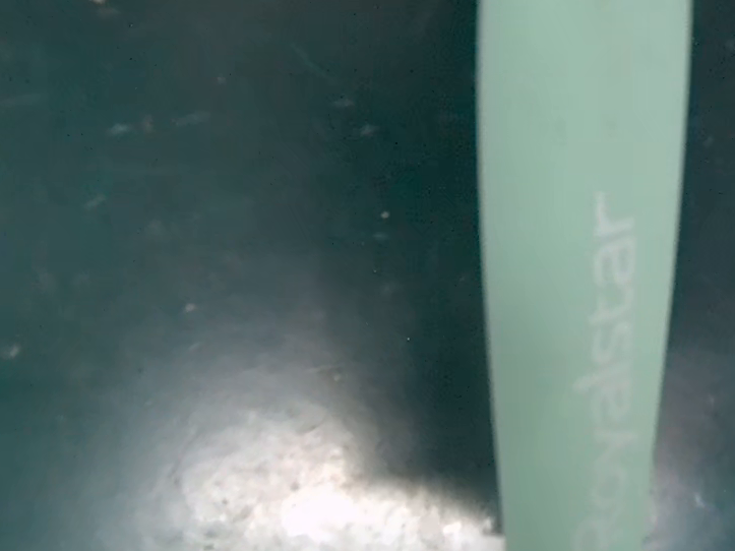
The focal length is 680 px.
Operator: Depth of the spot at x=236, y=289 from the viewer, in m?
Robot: 0.104 m
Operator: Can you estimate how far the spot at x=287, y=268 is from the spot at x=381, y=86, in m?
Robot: 0.027 m
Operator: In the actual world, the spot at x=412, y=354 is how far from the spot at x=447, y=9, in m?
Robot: 0.046 m
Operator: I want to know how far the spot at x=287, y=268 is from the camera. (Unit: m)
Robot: 0.102 m
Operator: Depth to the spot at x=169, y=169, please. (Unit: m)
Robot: 0.100 m
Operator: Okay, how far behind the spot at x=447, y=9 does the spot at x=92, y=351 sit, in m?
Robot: 0.023 m
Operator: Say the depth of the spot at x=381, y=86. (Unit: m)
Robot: 0.091 m
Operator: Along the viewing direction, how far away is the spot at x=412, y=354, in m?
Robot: 0.103 m
